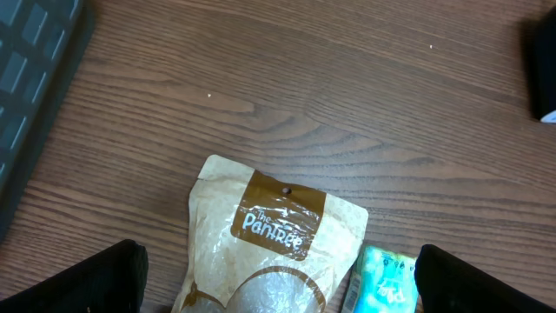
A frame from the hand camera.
If you number the objects in this photo along a horizontal line so that the small teal packet at (383, 292) gets a larger number than the brown Pantree pouch, do you start counting from the left or right?
left
To bring the brown Pantree pouch toward the small teal packet at (383, 292), should the gripper drag it rightward in the image?
yes
